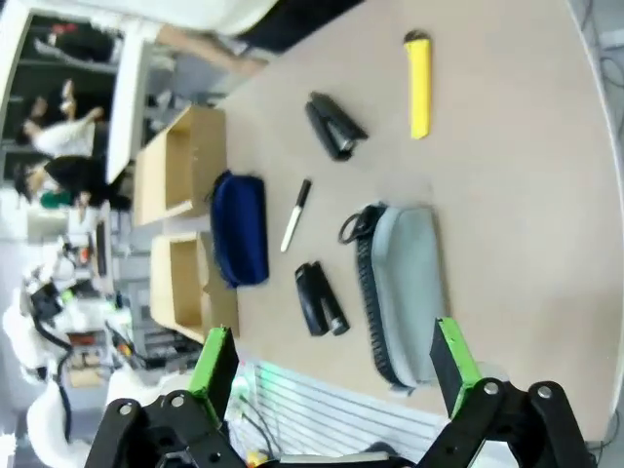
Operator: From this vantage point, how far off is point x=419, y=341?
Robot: Point x=419, y=341 sits about 36.6 centimeters away.
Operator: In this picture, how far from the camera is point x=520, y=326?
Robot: Point x=520, y=326 sits about 32.5 centimeters away.
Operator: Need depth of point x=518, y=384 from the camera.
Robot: The camera is 32.3 centimeters from point x=518, y=384.
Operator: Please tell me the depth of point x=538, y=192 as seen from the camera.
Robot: Its depth is about 30.8 centimeters.
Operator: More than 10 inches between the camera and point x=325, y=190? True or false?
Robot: True.
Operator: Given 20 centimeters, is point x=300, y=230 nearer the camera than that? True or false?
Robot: False.
